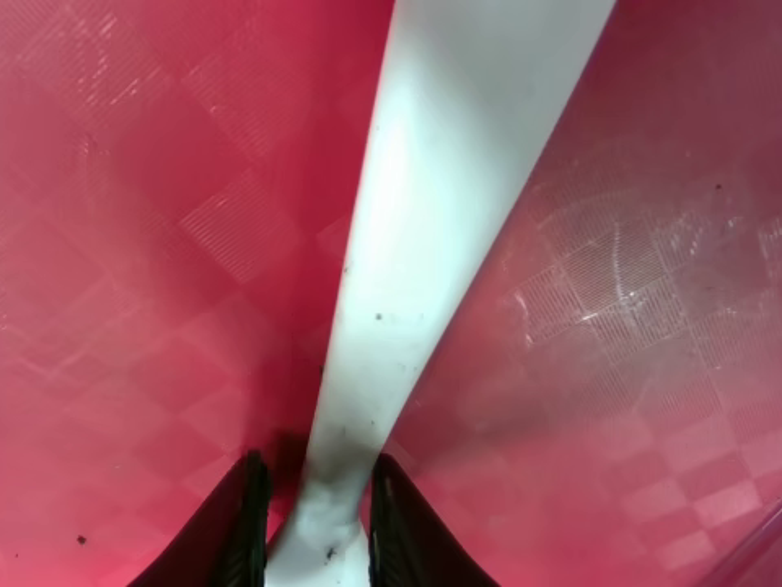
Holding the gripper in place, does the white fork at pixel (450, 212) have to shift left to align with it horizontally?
yep

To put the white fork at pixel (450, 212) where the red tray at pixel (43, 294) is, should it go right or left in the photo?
left

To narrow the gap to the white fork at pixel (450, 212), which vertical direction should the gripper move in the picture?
up

